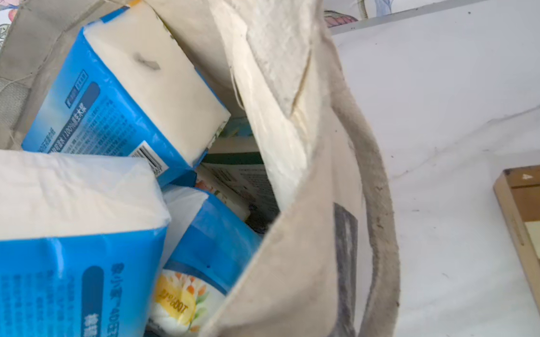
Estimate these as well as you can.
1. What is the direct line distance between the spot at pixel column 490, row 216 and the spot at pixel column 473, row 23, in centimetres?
It's about 21.1 centimetres.
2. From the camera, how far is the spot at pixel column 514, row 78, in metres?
The spot at pixel column 514, row 78 sits about 0.377 metres away.
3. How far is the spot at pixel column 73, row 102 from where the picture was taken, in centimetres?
17.0 centimetres from the camera.
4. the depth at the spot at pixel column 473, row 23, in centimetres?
Maybe 41.9 centimetres.
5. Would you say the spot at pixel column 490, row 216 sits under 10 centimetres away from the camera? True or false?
false
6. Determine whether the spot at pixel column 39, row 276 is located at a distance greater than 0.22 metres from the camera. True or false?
false
